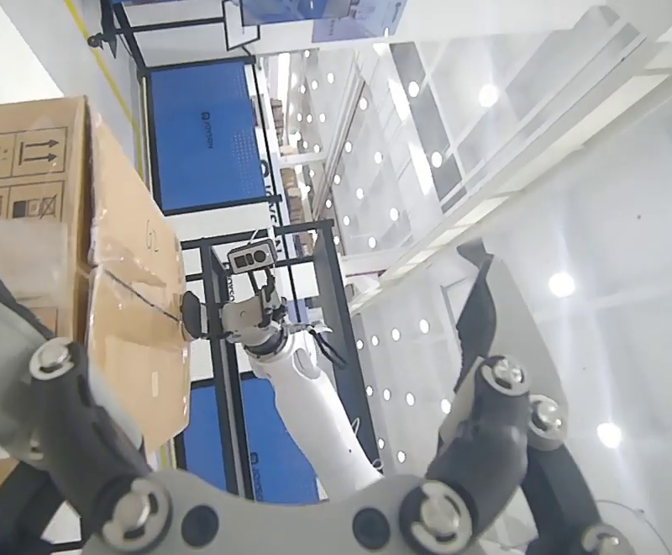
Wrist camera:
Please determine how far apart pixel 539,275 and pixel 343,56 are. In feet, please. Answer in JSON.
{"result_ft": 11.5}
Which is nearer in depth, pixel 539,275 or pixel 382,237? Answer in JSON.
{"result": "pixel 539,275"}
Calculate the distance from pixel 437,49 to pixel 490,133. In feet, please. Answer in JSON.
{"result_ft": 3.9}
